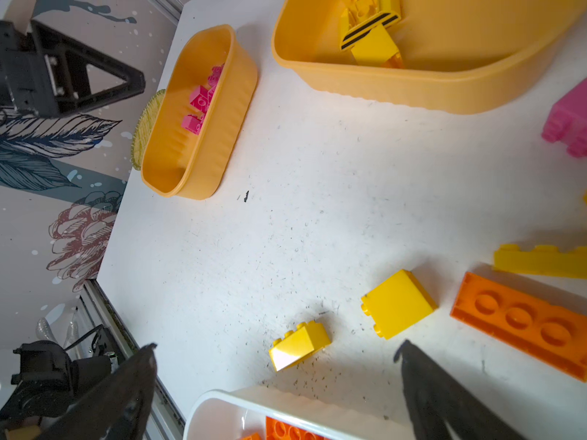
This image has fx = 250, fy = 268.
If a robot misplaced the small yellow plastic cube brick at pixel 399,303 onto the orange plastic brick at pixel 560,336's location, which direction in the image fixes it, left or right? Left
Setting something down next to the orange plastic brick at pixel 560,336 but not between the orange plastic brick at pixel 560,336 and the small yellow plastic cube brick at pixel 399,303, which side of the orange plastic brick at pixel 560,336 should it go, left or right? Right
